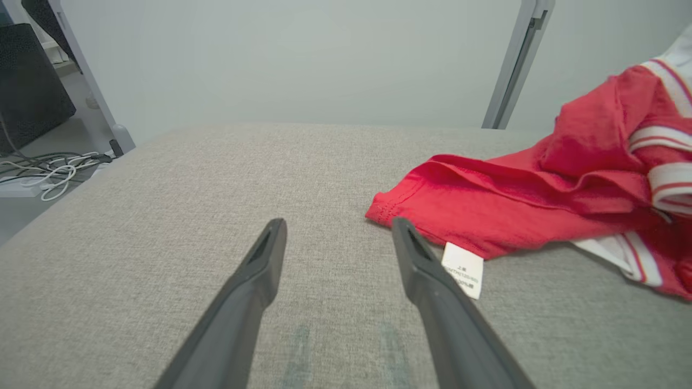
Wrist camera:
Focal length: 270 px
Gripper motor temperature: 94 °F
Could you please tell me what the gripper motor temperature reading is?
The gripper motor temperature reading is 94 °F.
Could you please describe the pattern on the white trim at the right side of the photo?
The white trim has red stripes running along it.
am i right that the label at <464, 268> is further from camera than the point at <111, 44>
Answer yes or no.
No.
Report the depth difference of the point at <110, 324> with respect to the point at <445, 303>.
8 cm.
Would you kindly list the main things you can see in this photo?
I can see a crumpled red and white garment, a grey fabric-like surface, two gripper fingers, a pale panel behind, and some cables and a dark object at the left.
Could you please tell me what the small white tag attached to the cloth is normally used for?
Showing care or product information
